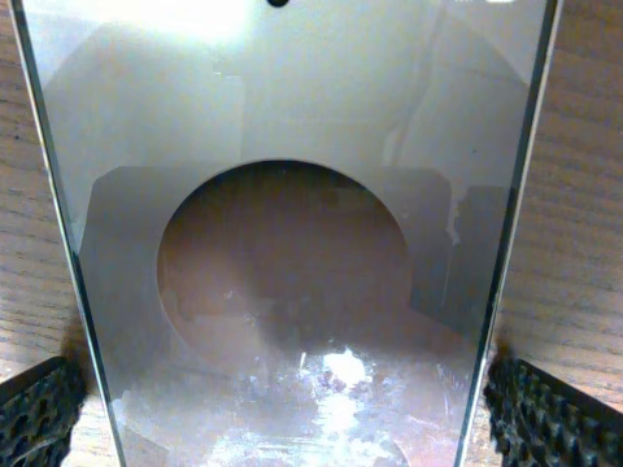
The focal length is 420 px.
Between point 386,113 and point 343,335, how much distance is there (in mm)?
44

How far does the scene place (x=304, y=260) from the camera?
8.0cm

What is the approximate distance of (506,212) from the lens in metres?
0.081

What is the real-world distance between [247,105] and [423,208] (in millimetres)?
36

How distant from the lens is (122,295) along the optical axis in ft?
0.269

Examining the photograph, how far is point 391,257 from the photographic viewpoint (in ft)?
0.265

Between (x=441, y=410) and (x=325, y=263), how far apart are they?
46 millimetres

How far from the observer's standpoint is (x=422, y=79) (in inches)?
2.68

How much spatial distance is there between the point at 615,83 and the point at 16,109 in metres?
0.104

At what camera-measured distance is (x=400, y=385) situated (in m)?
0.092

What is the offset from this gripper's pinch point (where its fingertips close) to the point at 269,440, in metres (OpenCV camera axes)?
(-0.004, 0.014, 0.001)

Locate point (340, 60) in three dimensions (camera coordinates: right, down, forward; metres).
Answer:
(0.004, -0.027, 0.066)

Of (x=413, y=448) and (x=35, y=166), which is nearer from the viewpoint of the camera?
(x=35, y=166)

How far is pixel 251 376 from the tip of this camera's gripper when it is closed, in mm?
10

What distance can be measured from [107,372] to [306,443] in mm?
48

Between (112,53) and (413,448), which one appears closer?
(112,53)

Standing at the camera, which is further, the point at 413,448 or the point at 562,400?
the point at 413,448

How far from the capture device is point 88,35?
0.205ft

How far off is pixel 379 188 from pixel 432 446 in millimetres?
65

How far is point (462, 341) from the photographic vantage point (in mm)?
90

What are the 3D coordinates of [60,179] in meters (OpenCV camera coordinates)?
(-0.045, -0.010, 0.073)

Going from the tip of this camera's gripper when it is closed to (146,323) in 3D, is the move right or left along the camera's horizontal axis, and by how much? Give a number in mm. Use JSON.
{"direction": "left", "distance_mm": 28}

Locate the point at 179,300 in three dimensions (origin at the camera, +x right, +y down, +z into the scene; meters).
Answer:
(-0.026, 0.013, 0.082)

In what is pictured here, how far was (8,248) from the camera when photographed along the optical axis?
8.1cm
